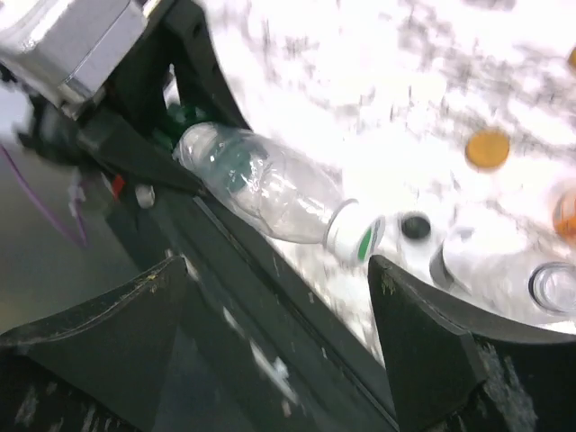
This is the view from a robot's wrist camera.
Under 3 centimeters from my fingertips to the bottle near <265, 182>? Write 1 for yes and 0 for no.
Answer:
0
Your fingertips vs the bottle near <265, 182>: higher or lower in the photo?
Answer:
lower
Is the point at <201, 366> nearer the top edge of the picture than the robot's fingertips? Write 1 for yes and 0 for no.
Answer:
0
